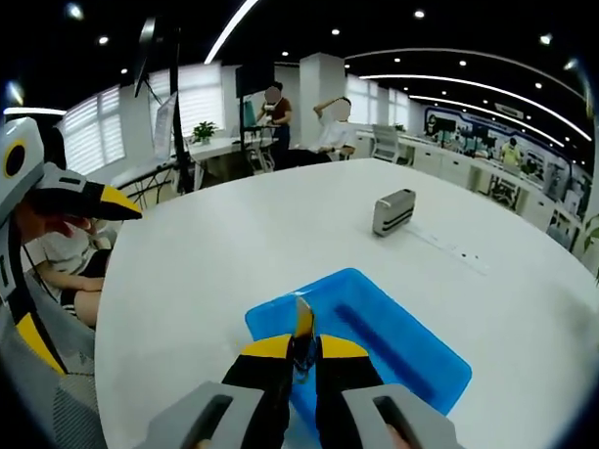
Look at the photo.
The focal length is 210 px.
- As seen in the photo, which lies farther from the camera: point (221, 72) or point (325, 269)?
A: point (221, 72)
B: point (325, 269)
- A
- hey which is further back, point (426, 340) or point (375, 289)
A: point (375, 289)
B: point (426, 340)
- A
- the depth at point (189, 315)?
A: 352 millimeters
B: 209 millimeters
- B
